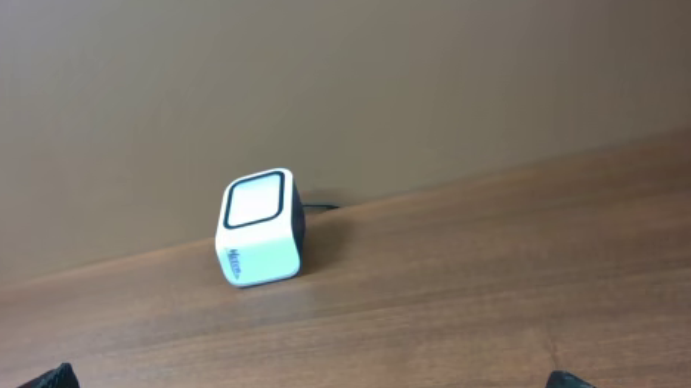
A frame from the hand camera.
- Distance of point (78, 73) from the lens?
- 0.590 m, roughly.
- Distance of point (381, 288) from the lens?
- 0.451 m, roughly.
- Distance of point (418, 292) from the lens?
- 0.428 m, roughly.
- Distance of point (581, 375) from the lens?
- 0.305 m, roughly.
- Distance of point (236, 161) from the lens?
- 0.626 m, roughly.
